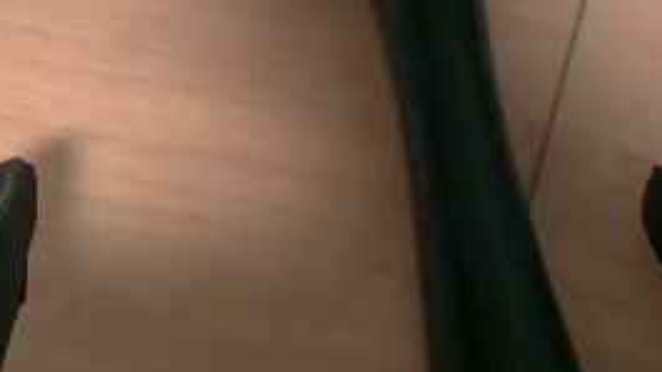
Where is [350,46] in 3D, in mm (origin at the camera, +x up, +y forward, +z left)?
(27, 160, -4)

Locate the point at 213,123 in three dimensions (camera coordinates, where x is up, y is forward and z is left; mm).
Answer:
(12, 153, 22)

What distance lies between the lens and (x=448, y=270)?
0.445 ft

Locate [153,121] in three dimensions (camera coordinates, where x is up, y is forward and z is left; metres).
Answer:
(0.012, 0.153, 0.034)

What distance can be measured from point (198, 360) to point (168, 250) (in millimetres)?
20

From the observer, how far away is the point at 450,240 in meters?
0.14

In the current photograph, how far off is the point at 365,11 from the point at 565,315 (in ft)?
0.23

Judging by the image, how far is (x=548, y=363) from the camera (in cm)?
13.0

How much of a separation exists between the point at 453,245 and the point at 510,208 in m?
0.01

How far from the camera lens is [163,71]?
158 mm

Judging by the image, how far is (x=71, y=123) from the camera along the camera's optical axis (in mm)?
152

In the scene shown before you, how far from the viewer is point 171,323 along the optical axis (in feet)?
0.45

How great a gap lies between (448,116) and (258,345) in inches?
2.02

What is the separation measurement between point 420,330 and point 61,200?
0.222 ft

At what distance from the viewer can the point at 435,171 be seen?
0.464 ft

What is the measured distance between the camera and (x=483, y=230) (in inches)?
5.37

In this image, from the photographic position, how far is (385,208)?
146mm

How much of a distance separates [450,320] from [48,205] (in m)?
0.07
